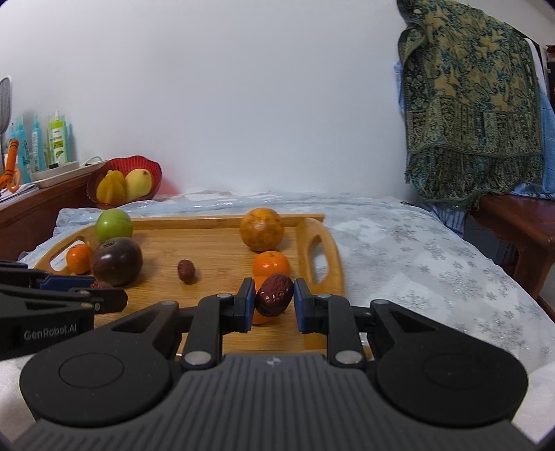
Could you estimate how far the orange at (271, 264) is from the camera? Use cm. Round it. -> approximately 24cm
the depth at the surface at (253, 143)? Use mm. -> approximately 705mm
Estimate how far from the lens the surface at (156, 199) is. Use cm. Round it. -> approximately 65cm
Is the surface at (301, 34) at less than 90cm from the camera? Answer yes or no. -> yes
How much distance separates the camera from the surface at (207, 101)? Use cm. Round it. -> approximately 67cm
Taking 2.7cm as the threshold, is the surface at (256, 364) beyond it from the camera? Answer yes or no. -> yes
